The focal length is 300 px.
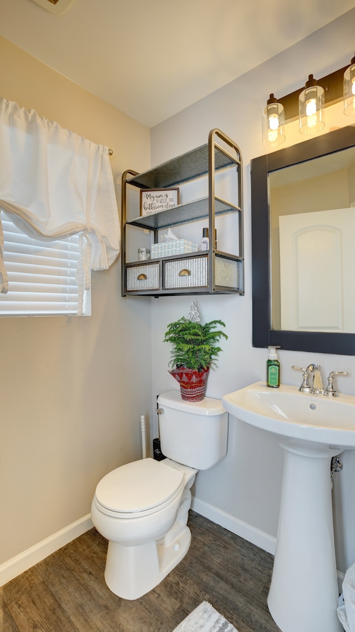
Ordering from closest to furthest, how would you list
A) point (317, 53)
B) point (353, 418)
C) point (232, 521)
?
point (353, 418) < point (317, 53) < point (232, 521)

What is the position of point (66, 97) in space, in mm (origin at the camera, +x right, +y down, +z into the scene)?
(-595, -1170, 1589)

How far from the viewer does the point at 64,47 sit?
4.61 feet

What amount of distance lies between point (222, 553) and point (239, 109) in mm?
2303

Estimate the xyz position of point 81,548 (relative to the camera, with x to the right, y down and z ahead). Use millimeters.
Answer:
(-499, 1207, 1538)

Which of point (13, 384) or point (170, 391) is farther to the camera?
point (170, 391)

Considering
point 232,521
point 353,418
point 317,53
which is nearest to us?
point 353,418

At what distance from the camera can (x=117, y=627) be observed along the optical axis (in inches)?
45.3

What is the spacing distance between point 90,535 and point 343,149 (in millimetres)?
2270

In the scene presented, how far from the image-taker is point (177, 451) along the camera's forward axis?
64.1 inches

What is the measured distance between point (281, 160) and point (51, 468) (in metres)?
1.90

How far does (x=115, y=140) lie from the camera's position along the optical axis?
1837 millimetres

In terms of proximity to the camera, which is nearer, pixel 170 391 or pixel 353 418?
pixel 353 418

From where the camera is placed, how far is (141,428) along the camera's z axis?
197 centimetres

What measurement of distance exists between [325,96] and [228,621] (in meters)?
2.18

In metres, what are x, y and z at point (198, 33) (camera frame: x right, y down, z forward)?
(0.10, -1.28, 1.34)

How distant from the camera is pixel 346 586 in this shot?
103 cm

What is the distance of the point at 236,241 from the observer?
5.21ft

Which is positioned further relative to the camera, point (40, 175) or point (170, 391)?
point (170, 391)

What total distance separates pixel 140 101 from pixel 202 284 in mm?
1250

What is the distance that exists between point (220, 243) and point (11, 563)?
186 cm

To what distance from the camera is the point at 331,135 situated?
1260 millimetres

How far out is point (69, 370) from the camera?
5.23ft
